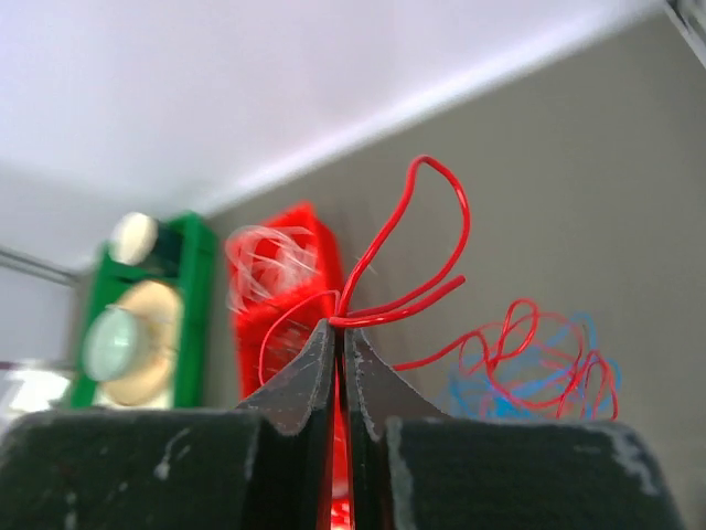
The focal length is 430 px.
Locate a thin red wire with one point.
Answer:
[409, 237]

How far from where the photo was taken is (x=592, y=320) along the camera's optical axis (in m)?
0.436

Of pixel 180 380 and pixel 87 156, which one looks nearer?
pixel 180 380

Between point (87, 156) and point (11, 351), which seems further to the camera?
point (11, 351)

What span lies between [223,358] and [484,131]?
0.492 metres

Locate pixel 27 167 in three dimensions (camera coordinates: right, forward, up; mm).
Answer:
(-517, 678, 161)

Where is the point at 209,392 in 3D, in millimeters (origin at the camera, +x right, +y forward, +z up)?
(-213, 636, -183)

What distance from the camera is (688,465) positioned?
0.364 metres

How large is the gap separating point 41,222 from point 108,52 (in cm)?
43.6

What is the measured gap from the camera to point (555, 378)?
17.07 inches

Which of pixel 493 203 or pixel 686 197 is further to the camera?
pixel 493 203

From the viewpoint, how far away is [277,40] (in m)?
0.539

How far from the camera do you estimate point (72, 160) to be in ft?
2.223

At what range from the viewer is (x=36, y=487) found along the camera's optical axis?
0.098 feet

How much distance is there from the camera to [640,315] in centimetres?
41.8

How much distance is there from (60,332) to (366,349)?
41.21 inches

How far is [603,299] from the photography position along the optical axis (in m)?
0.438

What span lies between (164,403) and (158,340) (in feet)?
0.345
